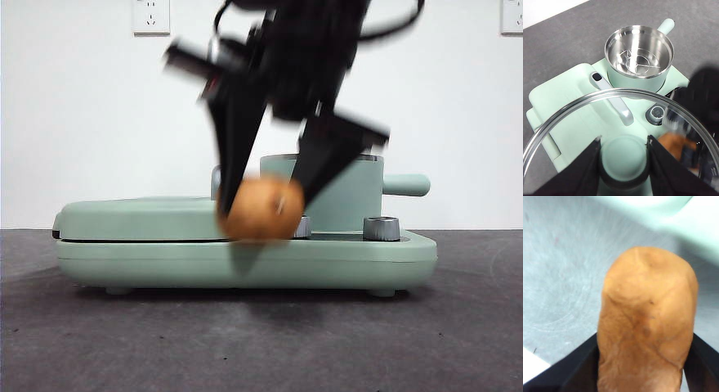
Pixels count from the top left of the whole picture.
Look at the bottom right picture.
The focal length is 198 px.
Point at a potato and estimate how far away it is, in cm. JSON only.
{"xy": [646, 317], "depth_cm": 9.0}
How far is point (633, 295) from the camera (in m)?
0.092
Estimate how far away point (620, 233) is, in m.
0.199
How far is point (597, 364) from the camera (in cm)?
9.7
